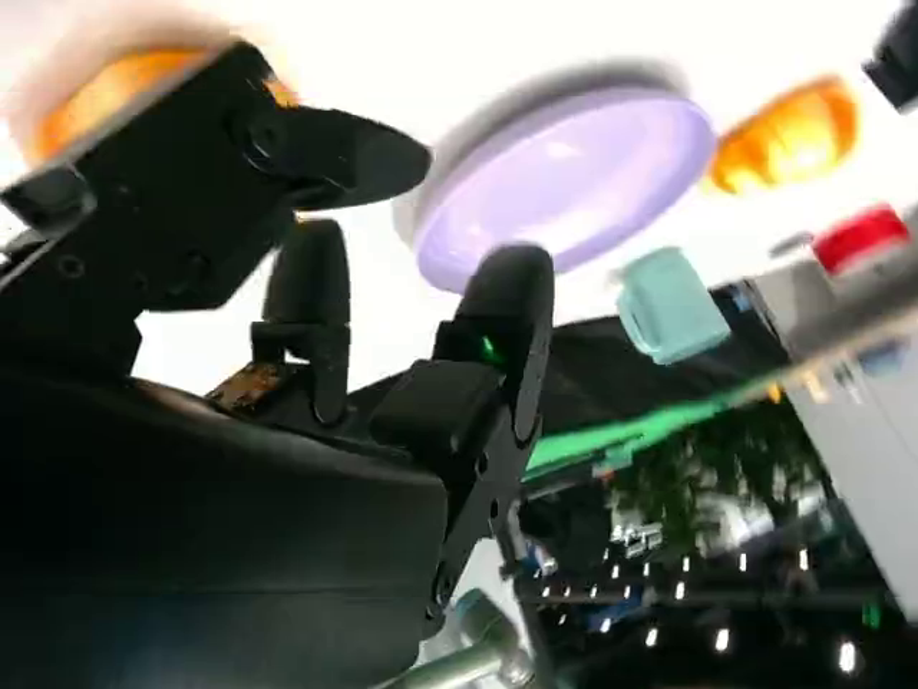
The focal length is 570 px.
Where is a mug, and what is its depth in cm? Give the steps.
Position in the image: (670, 316)
Opposite edges: (626, 332), (703, 286)
Apparent span = sqrt((703 - 626)**2 + (332 - 286)**2) = 90 px
Physical span ~ 8.5 cm
Distance from the camera = focal length * physical span / apparent span = 570 * 8.5 / 90 = 53.8 cm
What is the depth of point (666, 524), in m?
3.892
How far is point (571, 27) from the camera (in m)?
0.239
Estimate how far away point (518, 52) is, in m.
0.241
